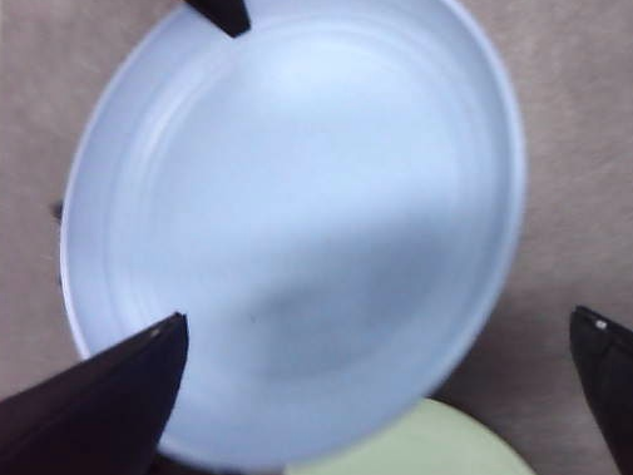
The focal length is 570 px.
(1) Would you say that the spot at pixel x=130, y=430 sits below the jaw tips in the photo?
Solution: Yes.
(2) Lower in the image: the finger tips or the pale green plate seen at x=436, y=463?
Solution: The pale green plate seen at x=436, y=463 is lower in the image.
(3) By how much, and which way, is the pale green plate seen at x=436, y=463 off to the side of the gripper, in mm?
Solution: Seen from the wrist camera, the pale green plate seen at x=436, y=463 is offset from the fingertips by 33 mm to the right.
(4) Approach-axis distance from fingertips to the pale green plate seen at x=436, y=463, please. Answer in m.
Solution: The along-axis distance from the fingertips to the pale green plate seen at x=436, y=463 works out to 0.147 m.
